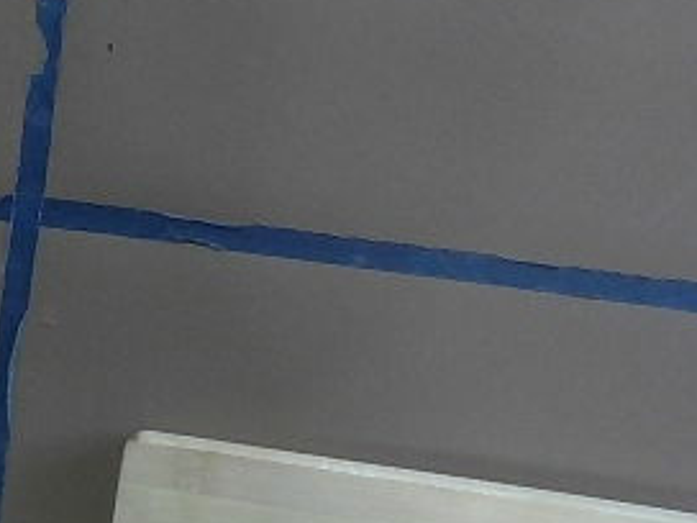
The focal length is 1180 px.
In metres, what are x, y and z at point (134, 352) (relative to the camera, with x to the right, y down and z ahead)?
(-0.073, 0.031, 0.400)

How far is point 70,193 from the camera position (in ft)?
1.309

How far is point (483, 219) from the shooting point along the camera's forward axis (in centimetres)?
39.9

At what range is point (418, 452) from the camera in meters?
0.400

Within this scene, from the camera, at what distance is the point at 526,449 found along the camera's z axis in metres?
0.400

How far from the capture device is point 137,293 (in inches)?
15.74

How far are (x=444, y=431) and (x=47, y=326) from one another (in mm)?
139

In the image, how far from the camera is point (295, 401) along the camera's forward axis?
400 millimetres

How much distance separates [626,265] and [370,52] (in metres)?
0.112

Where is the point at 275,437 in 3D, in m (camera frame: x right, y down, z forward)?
(-0.025, 0.059, 0.400)

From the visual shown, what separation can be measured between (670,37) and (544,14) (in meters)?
0.042

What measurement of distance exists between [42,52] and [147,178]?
0.056 metres

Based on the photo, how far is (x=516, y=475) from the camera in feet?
1.314

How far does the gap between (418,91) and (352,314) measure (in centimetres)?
7.8

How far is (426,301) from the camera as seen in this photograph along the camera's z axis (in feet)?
1.312

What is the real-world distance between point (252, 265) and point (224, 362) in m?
0.034

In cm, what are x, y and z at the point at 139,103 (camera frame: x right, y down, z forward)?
(-7.1, -5.3, 39.8)

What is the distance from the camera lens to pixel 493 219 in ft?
1.310
